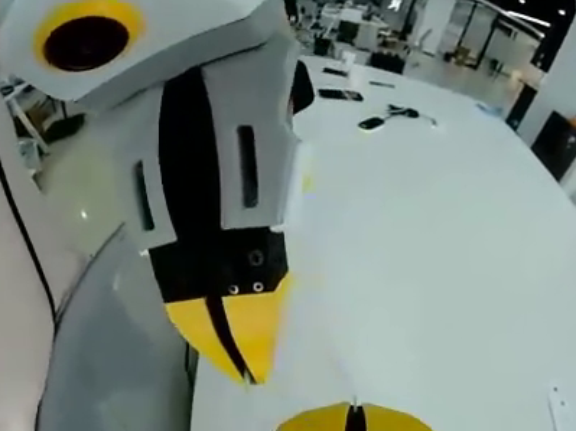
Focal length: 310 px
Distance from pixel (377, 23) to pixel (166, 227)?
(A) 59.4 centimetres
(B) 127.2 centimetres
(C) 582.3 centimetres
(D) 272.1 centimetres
C
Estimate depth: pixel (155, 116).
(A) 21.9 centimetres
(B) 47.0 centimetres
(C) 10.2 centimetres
C
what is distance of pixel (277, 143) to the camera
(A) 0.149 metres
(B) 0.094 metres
B
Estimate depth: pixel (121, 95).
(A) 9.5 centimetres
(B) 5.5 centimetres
A
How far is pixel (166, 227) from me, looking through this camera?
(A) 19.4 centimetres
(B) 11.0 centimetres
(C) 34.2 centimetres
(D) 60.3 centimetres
B
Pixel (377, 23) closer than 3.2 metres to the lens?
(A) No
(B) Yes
A
